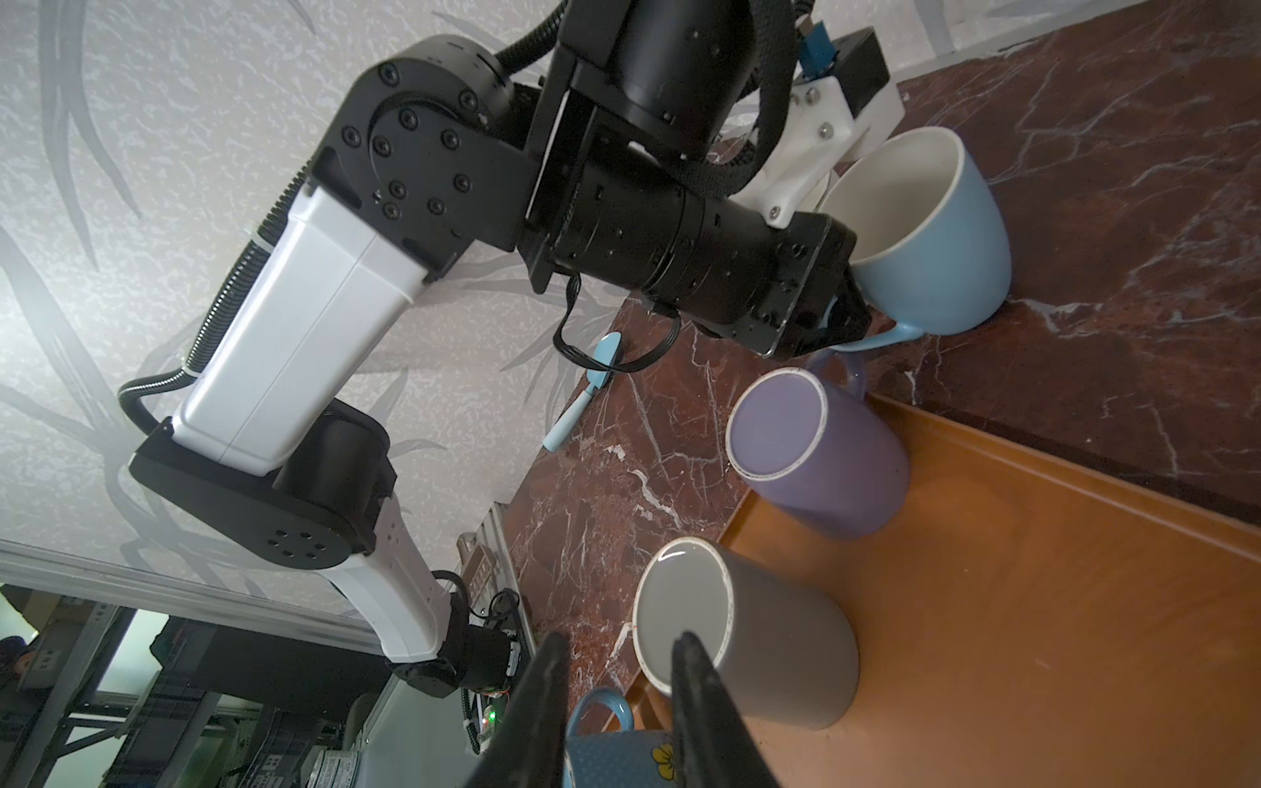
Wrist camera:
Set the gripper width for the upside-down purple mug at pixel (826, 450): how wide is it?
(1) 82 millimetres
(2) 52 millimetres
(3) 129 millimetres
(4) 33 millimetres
1
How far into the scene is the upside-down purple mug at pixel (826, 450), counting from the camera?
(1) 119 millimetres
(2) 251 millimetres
2
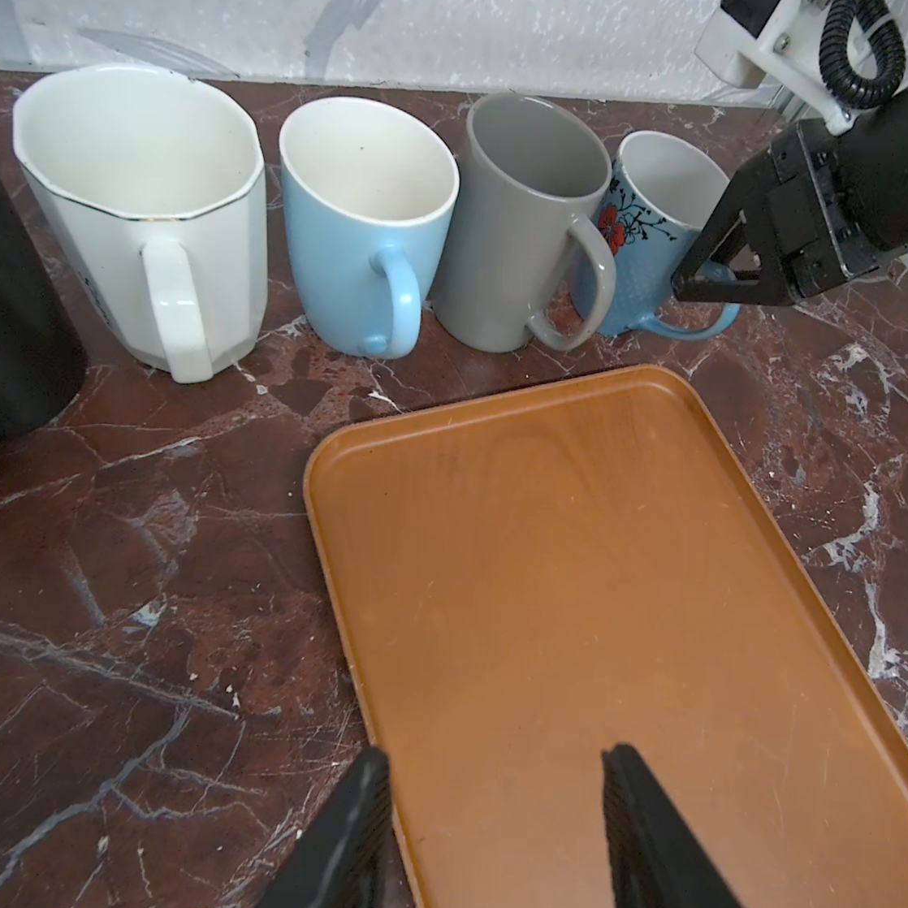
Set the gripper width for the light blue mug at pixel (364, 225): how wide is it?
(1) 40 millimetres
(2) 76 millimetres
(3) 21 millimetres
2
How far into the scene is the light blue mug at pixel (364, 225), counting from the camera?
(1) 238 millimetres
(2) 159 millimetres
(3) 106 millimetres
1
